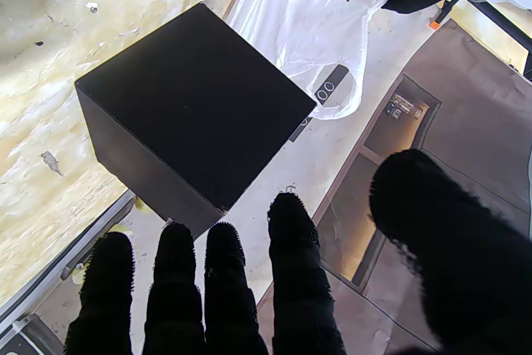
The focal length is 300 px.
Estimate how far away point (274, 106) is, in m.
0.259
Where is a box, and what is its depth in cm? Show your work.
Position in the image: (197, 106)
Edges: (118, 53), (257, 176)
Span in pixels = √((257 - 118)² + (176 - 53)²) = 186 px
True span ≈ 14.4 cm
Distance from the camera = focal length × true span / span in pixels = 300 × 14.4 / 186 = 23.2 cm
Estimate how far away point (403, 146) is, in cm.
83.1
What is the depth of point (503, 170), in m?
0.876
